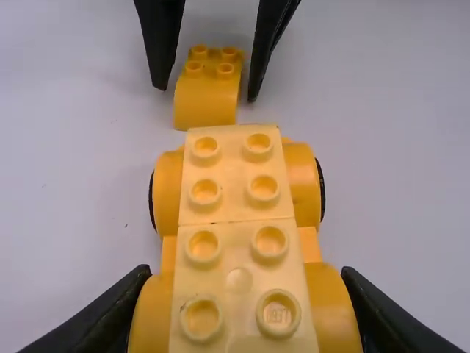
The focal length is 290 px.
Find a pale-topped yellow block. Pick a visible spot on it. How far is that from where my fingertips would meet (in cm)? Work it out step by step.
Where the fingertips would meet: pixel (242, 283), depth ≈ 9.5 cm
Pale-topped yellow block: pixel (240, 301), depth ≈ 6.8 cm
Forward = object depth - fingertip depth = 6.8 - 9.5 = -2.7 cm
Right of the fingertips ≈ -0.1 cm
Down from the fingertips ≈ -0.6 cm
Distance = √(forward² + right² + down²) = √((-2.7)² + (-0.1)² + (-0.6)²) = 2.8 cm
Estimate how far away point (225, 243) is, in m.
0.08
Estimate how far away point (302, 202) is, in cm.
9.4
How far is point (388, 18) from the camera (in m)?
0.24
